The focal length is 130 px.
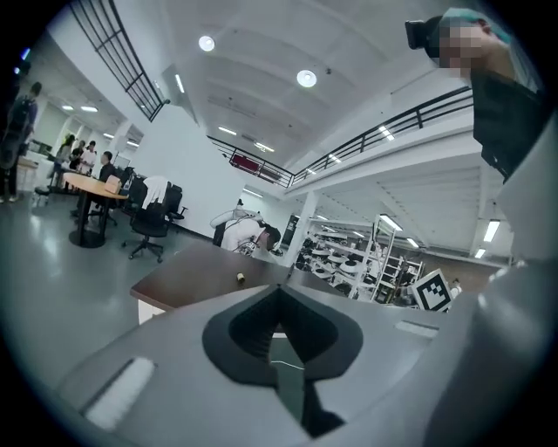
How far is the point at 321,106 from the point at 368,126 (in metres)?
1.762

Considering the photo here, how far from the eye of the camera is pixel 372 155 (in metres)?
1.757

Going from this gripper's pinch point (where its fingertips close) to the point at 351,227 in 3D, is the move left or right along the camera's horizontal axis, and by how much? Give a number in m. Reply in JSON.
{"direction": "right", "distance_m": 1.353}

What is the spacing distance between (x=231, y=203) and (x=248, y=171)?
2.245 m

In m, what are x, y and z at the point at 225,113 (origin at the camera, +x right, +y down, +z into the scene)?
(-2.787, -5.703, 5.474)

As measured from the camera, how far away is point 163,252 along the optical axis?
174.1 centimetres

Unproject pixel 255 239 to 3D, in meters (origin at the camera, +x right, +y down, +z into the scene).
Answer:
(-0.283, 0.212, 1.552)

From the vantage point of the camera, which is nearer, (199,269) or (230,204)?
(199,269)

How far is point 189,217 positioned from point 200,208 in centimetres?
43.2

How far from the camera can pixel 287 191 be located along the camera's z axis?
553.0 centimetres

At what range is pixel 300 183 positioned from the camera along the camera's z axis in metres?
4.242

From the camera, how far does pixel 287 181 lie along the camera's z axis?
247.63 inches

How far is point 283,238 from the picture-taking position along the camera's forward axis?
712.6 centimetres

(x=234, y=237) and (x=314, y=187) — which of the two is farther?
(x=314, y=187)

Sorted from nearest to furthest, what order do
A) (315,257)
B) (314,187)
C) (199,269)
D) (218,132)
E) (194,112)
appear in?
(199,269)
(315,257)
(314,187)
(194,112)
(218,132)

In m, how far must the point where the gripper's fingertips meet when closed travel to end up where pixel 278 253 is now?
6.518

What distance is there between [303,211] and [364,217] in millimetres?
2959

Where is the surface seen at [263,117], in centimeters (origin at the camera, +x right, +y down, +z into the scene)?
(-69.7, -488.2, 520.2)

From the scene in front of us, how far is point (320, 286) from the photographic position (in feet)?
3.179

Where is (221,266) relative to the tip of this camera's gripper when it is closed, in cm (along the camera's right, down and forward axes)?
(-32.5, 19.7, 57.4)

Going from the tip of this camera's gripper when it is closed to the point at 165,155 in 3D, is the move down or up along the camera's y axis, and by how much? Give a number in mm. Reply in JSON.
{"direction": "up", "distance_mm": 1957}

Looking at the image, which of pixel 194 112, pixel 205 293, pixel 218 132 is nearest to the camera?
pixel 205 293

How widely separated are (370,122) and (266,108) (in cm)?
417.7

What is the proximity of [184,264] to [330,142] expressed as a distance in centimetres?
650.7

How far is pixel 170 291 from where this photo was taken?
0.319 metres

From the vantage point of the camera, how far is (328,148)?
556.5 centimetres

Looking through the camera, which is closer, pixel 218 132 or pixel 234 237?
pixel 234 237
